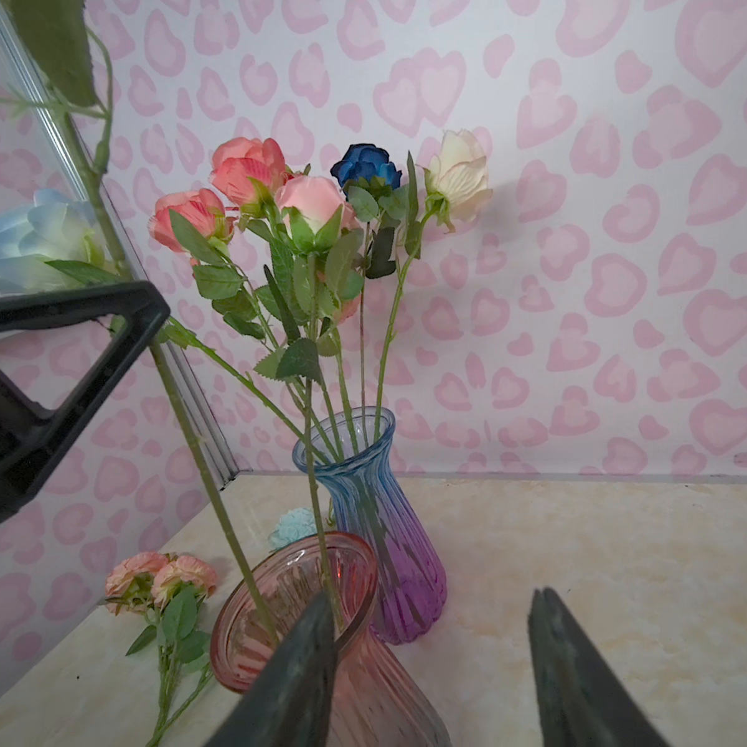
[request] Work out how far the pink vase near [381, 711] is from the camera's viewpoint.
[reply] 258 millimeters
[request] Please report the left/right offset of the blue vase near [373, 512] from the gripper.
[reply] 50 millimeters left
[request] If the end effector travels 400 millimeters straight along where it's pointed, does it stop short of the blue vase near [373, 512]? Answer yes or no.
[reply] no
[request] Left/right offset of the pink vase near [381, 711] with respect to the end effector?
[reply] 28 millimeters left
